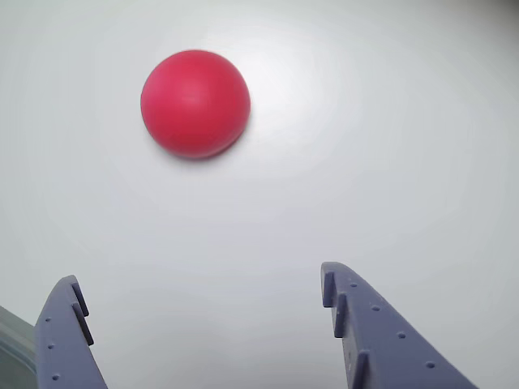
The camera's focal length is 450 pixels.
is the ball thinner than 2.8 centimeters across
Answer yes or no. no
